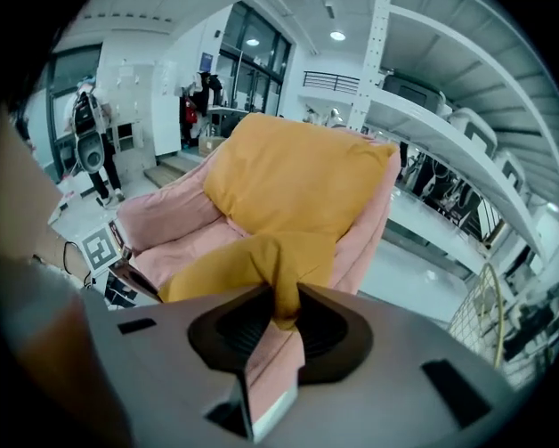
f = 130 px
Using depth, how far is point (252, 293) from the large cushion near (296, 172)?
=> About 24.0 cm apart.
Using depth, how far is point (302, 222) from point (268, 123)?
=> About 30.9 cm apart.
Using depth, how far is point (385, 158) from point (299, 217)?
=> About 22.8 cm apart.
